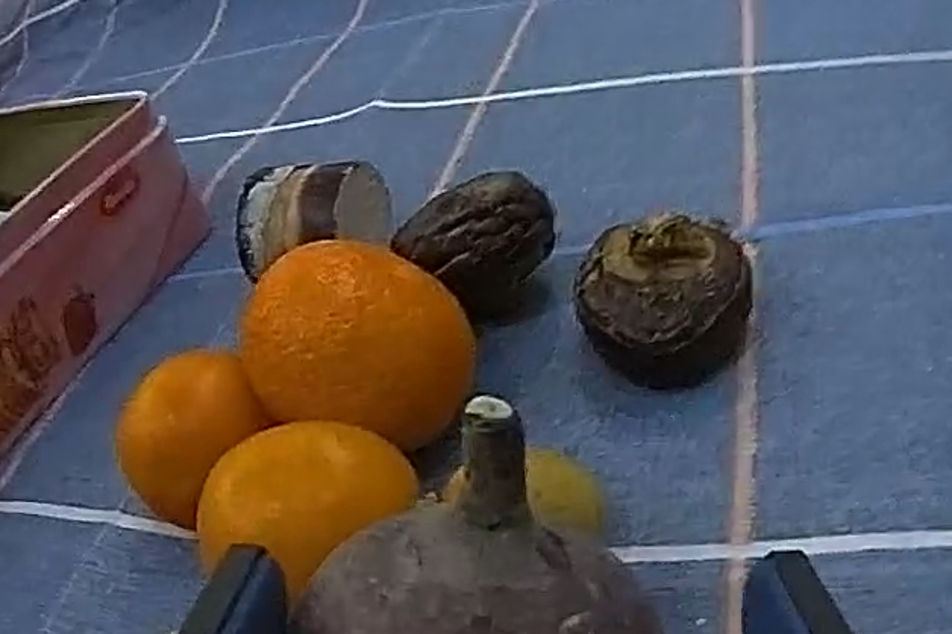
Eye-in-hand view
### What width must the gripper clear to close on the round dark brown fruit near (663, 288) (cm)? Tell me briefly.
Best guess: 3.5 centimeters.

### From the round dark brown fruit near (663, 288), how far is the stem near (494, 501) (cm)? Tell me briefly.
Roughly 8.2 centimeters.

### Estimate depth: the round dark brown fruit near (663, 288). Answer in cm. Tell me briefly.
About 18.0 centimeters from the camera.

